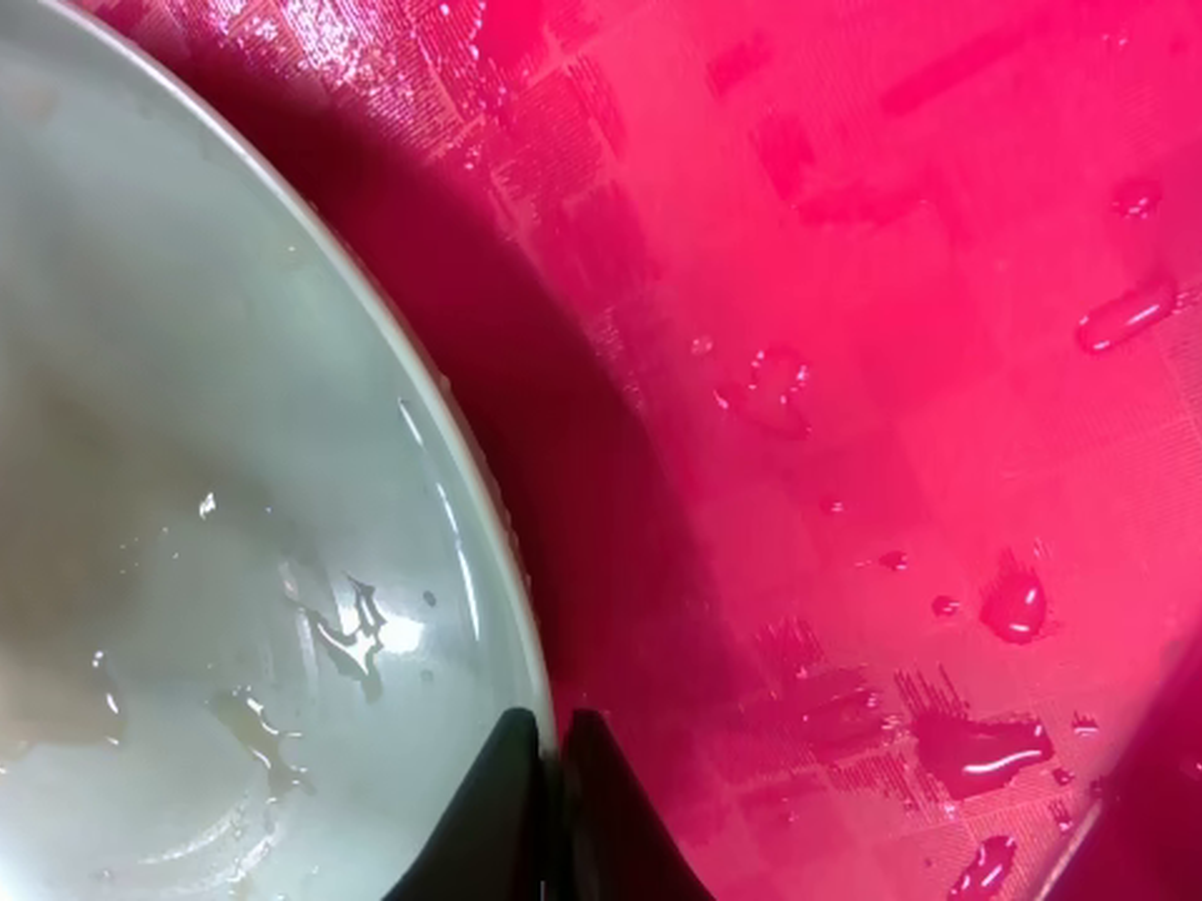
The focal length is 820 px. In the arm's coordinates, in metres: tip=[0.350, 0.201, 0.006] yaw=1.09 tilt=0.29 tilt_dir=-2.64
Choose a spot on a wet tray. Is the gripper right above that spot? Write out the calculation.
Wet tray: at (960, 326)
Going straight down, the gripper lands at: (572, 690)
Error right in the image ≈ 0.040 m
Error up in the image ≈ 0.049 m
Image right, in the arm's axes = (cos(yaw), sin(yaw)) = (cos(1.09), sin(1.09)) = (0.462, 0.887)
Image up, in the arm's axes = (-sin(yaw), cos(yaw)) = (-0.887, 0.462)
Move = error right * image right + error up * image up = 0.040 * (0.462, 0.887) + 0.049 * (-0.887, 0.462) = (-0.025, 0.058) m
New position = tip + move = (0.350, 0.201) + (-0.025, 0.058) = (0.325, 0.259) m
Length of the move = sqrt((-0.025)^2 + 0.058^2) = 0.063 m
Lined up (within 0.02 m)? 0.063 >= 0.02, so no
